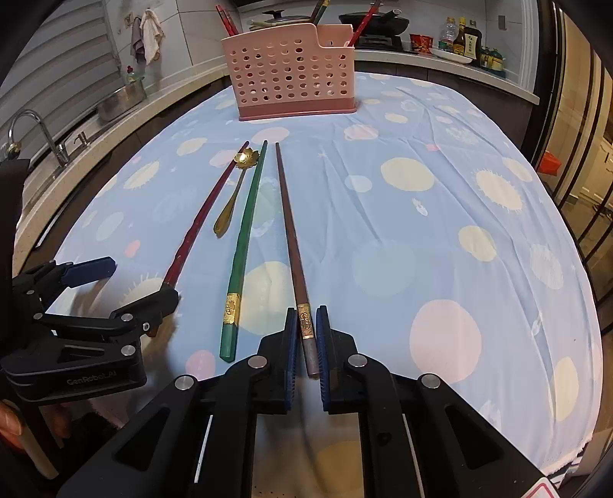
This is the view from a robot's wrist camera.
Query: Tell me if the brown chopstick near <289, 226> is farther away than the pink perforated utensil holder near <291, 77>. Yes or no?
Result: No
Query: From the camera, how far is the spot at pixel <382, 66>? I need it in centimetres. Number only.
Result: 60.9
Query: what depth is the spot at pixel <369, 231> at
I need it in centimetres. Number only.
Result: 15.8
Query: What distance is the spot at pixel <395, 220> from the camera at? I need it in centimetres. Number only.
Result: 16.2
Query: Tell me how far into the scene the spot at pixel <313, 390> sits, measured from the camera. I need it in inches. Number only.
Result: 4.0
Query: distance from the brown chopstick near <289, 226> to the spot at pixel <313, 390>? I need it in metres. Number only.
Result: 0.109
